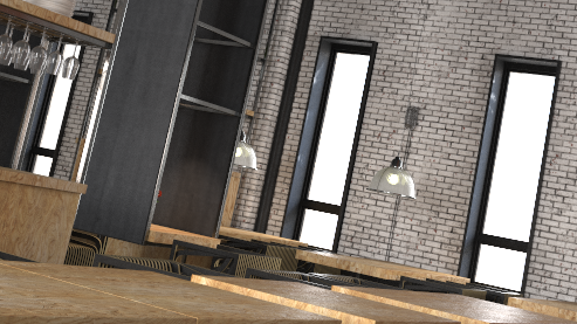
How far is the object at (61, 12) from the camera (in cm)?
676.4
